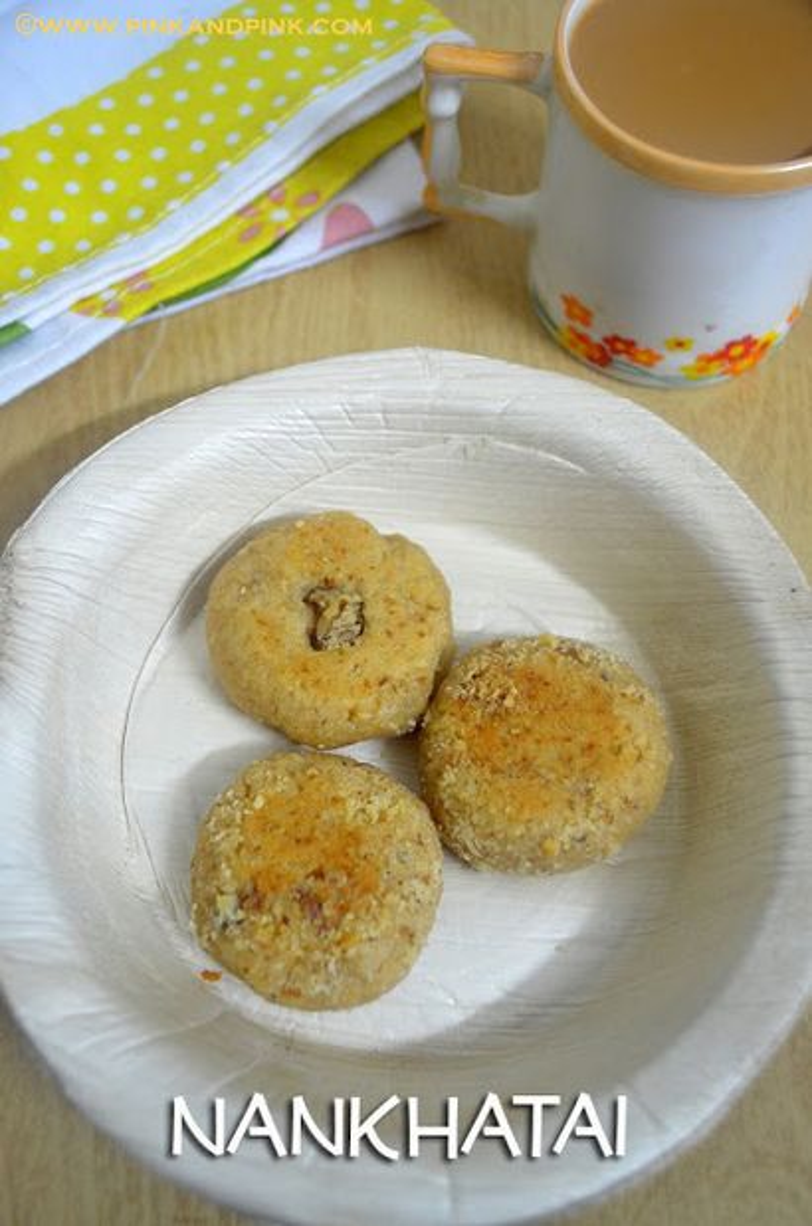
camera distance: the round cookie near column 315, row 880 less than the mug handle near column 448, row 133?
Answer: yes
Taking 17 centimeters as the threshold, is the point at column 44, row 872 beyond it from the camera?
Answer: yes
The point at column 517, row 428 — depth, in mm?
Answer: I'd estimate 408 millimeters.
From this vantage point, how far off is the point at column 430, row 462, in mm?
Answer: It's roughly 416 millimeters from the lens.
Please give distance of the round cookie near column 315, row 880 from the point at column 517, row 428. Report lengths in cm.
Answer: roughly 11.3 centimeters
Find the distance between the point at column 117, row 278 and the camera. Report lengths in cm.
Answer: Somewhere near 44.5 centimeters.
